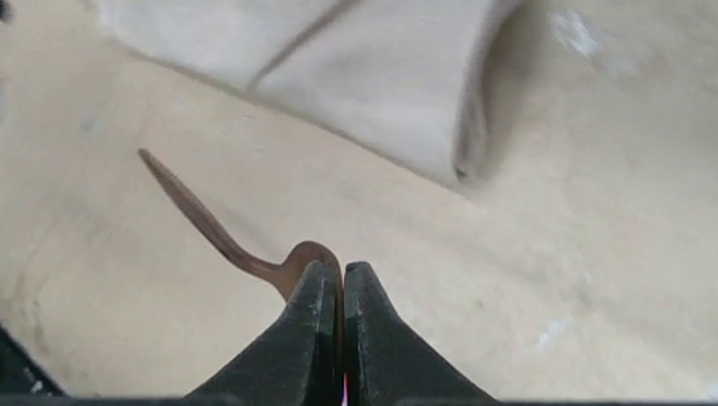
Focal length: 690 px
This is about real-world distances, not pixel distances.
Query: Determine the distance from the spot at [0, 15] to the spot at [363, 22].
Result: Best guess: 15.7 cm.
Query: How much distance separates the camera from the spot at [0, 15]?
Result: Looks like 28.6 cm.
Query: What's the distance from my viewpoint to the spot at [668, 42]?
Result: It's roughly 29.0 cm from the lens.
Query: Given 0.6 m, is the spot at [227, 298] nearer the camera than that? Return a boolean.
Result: True
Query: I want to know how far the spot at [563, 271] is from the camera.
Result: It's roughly 31.2 cm from the lens.
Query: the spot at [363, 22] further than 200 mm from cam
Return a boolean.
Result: True
